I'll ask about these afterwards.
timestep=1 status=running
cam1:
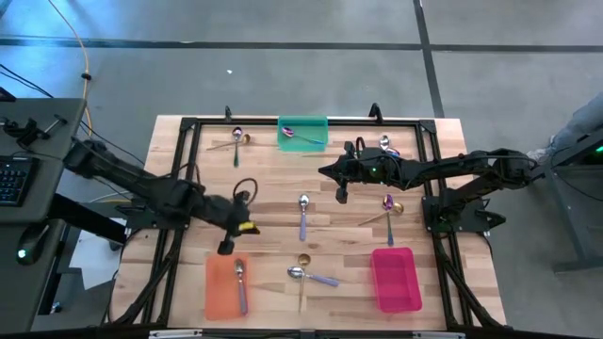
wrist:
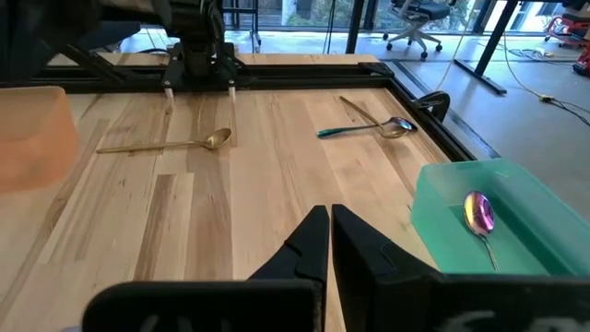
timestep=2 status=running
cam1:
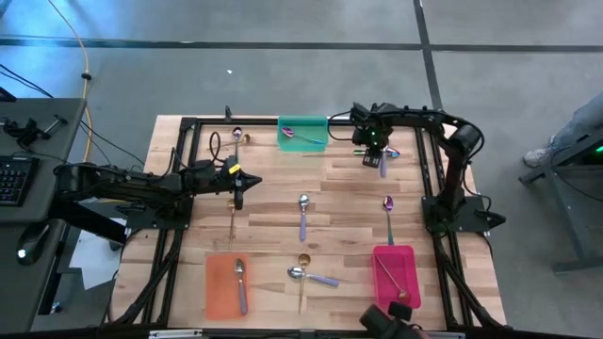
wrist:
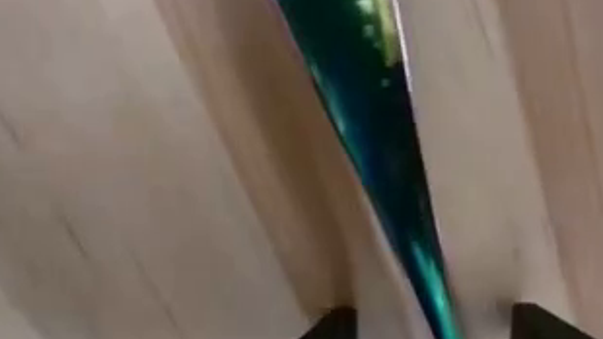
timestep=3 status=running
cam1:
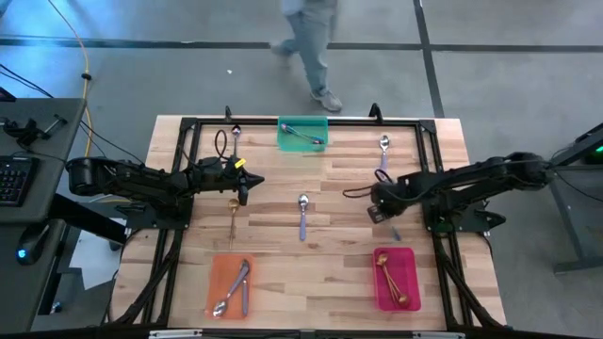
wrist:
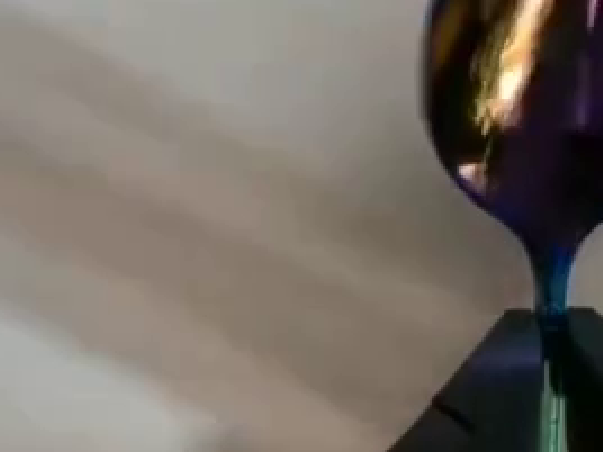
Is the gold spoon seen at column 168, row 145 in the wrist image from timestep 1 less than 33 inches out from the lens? Yes
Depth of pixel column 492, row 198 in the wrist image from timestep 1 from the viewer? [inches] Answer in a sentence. I'd estimate 14.2 inches.
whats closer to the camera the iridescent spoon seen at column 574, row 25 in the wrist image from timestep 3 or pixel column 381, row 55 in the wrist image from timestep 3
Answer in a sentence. It looks like the iridescent spoon seen at column 574, row 25 in the wrist image from timestep 3 is nearer.
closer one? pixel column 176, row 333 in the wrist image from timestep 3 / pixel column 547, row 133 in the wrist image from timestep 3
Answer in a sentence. Pixel column 547, row 133 in the wrist image from timestep 3 is closest.
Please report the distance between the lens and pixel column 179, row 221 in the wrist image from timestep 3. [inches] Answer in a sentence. I'd say 5.3 inches.
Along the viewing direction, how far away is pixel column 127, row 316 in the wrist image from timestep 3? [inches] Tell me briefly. Approximately 5.7 inches.
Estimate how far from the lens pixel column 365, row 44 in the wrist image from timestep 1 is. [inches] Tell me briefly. About 134.8 inches.
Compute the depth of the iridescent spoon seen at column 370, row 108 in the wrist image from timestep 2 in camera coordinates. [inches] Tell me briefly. Depth: 3.5 inches.
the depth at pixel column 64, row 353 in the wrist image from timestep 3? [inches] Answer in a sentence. It's roughly 6.0 inches from the lens.
